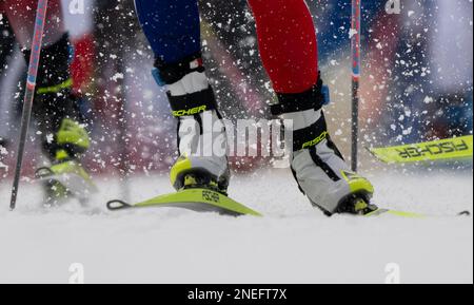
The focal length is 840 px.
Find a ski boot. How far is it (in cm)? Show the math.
Position in the image: (321, 156)
Edge pixels: (291, 94), (350, 213)
Size in the image = sqrt((350 - 291)**2 + (213 - 94)**2) = 133 px
Real size ~ 24.9 cm
Distance = focal length * real size / size in the image = 840 * 24.9 / 133 = 157.3 cm
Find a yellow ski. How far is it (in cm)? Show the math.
Position in the image: (192, 203)
Edge pixels: (109, 202), (260, 214)
Size in the image = sqrt((260 - 109)**2 + (214 - 202)**2) = 151 px
Real size ~ 27.0 cm
Distance = focal length * real size / size in the image = 840 * 27.0 / 151 = 150.2 cm
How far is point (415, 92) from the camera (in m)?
2.358
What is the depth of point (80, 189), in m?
1.919
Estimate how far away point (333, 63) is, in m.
2.365
